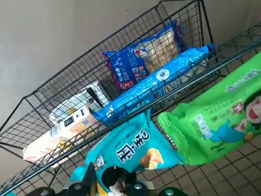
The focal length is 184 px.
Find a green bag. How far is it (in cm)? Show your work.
Location: (227, 115)
Endpoints: (215, 84), (251, 138)
Span in pixels = √((251 − 215)² + (138 − 84)²) = 65 px
Real span ≈ 4.8 cm
Depth = focal length × real span ÷ span in pixels = 184 × 4.8 ÷ 65 = 13.6 cm
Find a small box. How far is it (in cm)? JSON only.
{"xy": [61, 134], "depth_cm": 32.7}
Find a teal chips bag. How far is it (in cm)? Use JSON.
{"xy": [132, 148], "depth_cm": 13.3}
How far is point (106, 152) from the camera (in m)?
0.138
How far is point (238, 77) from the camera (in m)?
0.133
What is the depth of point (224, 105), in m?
0.126
